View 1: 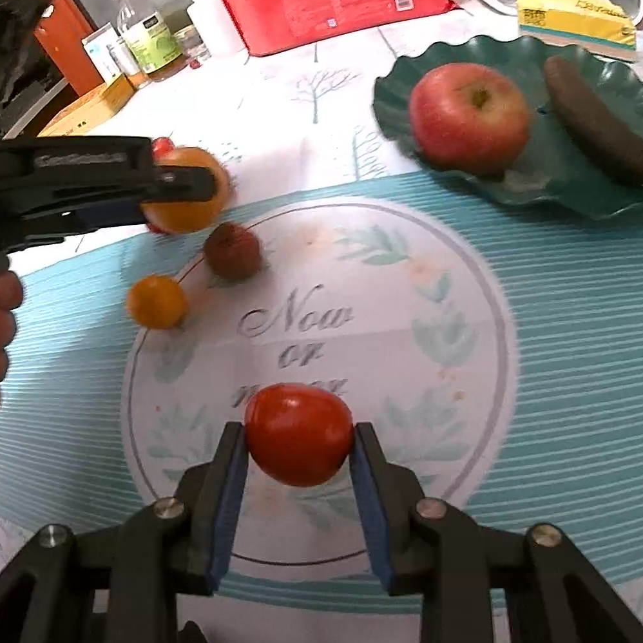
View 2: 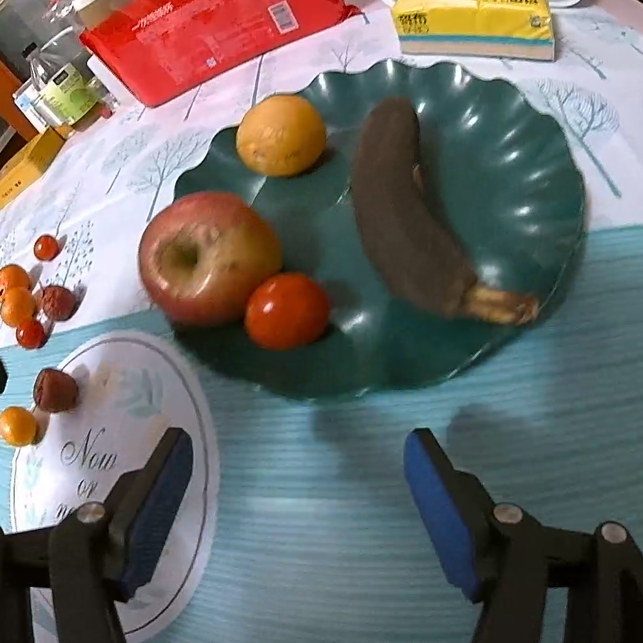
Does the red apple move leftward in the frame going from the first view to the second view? yes
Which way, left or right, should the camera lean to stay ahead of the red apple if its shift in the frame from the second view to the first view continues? right
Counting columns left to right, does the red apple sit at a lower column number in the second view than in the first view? yes
